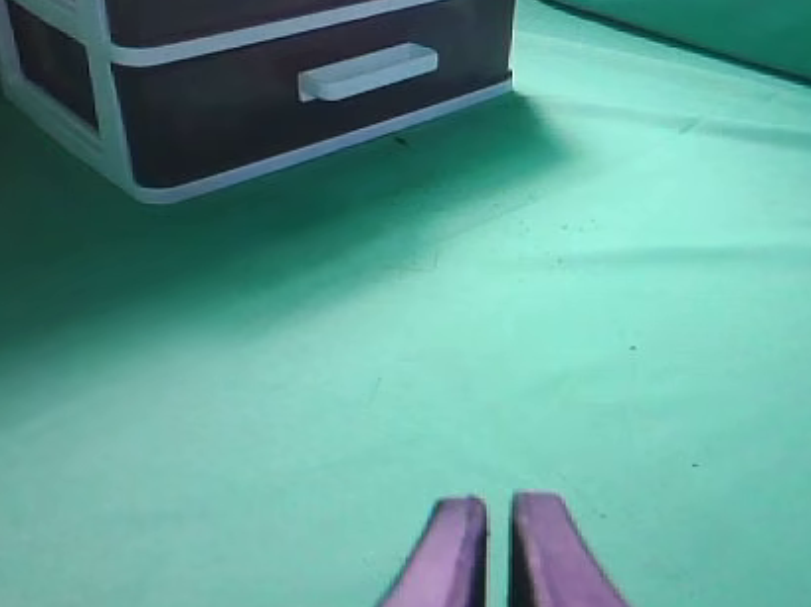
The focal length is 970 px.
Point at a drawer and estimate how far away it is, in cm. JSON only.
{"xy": [202, 117], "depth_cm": 62.2}
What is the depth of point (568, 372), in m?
0.511
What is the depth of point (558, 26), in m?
0.955
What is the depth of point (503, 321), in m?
0.546
